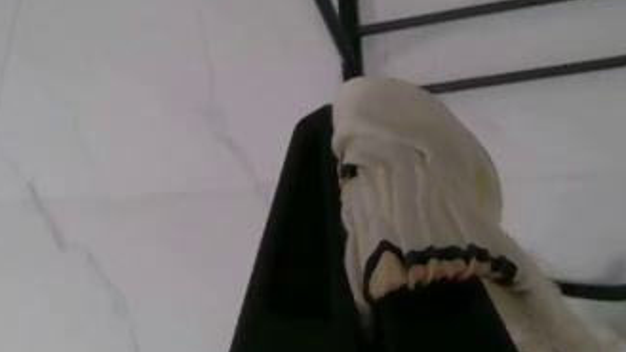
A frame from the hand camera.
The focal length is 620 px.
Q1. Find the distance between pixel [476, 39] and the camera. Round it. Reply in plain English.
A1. Along the camera's viewing axis, pixel [476, 39] is 110 centimetres out.

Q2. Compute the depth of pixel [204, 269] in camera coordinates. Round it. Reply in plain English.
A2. The depth of pixel [204, 269] is 110 centimetres.

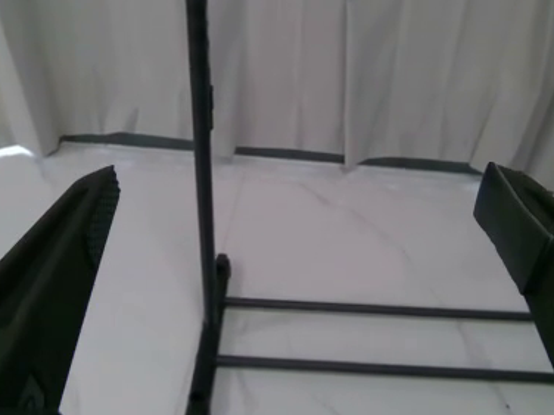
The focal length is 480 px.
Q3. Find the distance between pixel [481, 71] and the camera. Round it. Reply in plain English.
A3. Along the camera's viewing axis, pixel [481, 71] is 129 centimetres out.

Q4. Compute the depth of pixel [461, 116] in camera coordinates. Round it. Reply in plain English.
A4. The depth of pixel [461, 116] is 136 centimetres.

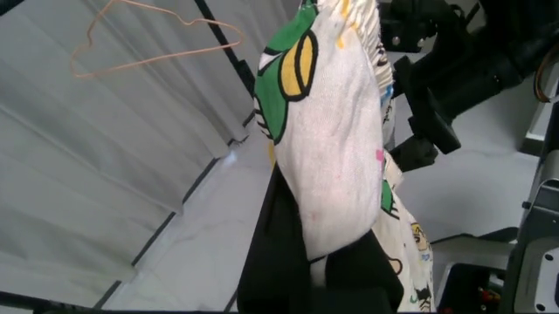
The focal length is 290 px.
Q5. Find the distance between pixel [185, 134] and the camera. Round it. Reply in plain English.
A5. Along the camera's viewing axis, pixel [185, 134] is 148 centimetres out.

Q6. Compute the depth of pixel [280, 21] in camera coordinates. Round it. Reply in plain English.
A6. The depth of pixel [280, 21] is 168 centimetres.

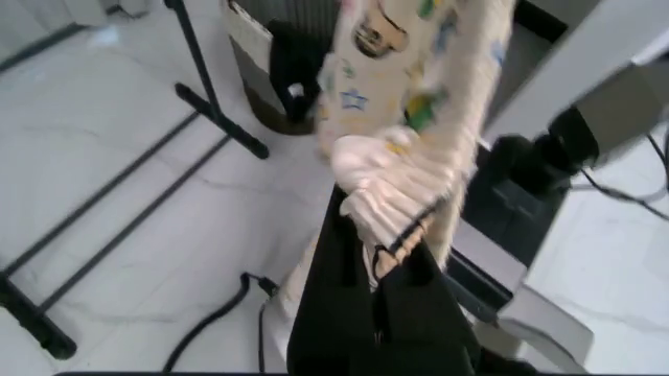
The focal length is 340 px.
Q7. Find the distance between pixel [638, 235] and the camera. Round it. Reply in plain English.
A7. Along the camera's viewing axis, pixel [638, 235] is 111 centimetres out.

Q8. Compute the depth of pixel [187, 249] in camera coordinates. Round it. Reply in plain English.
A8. The depth of pixel [187, 249] is 93 centimetres.

